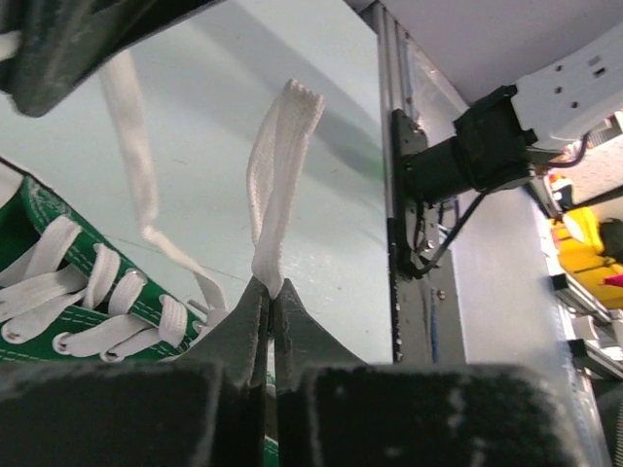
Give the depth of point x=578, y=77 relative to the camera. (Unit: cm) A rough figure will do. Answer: About 35cm from the camera.
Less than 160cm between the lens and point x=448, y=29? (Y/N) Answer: Y
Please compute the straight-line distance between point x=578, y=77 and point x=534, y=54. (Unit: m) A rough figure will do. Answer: Estimated: 0.44m.
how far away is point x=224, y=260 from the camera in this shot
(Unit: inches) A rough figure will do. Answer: Around 11in.
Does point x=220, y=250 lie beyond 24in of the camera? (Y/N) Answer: N
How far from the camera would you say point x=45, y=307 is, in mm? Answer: Somewhere near 141mm.
